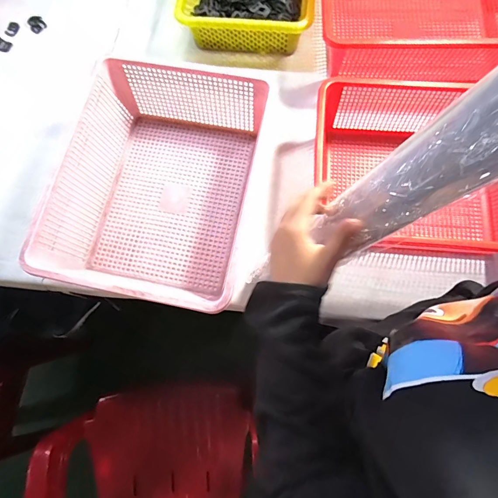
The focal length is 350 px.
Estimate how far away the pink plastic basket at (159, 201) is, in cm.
57.8
